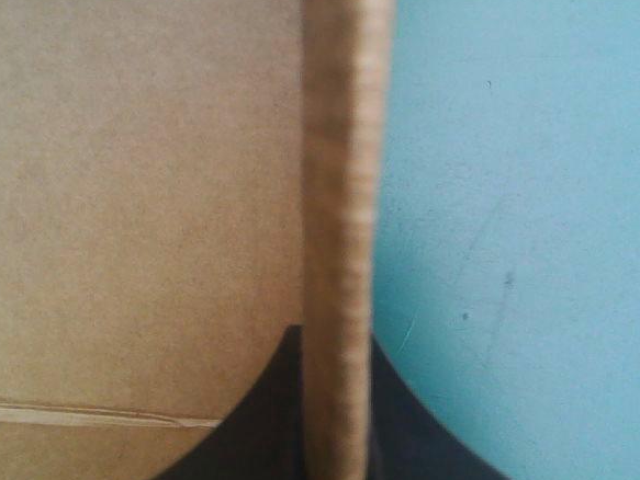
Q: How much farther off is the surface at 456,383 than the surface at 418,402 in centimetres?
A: 27.1cm
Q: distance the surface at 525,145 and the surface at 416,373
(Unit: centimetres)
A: 17.5cm
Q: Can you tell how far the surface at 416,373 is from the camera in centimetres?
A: 36.4cm
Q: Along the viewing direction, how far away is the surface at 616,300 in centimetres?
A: 34.9cm
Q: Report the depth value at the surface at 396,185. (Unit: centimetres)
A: 39.2cm
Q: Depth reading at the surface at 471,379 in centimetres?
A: 35.7cm
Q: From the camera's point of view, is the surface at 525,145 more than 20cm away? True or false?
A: True
